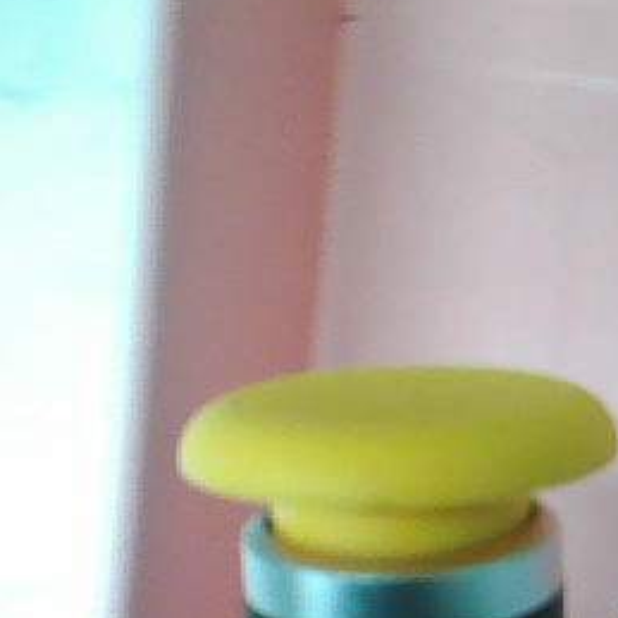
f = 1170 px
What's the overall length of the yellow cap? No need to be exact.
0.03 m.
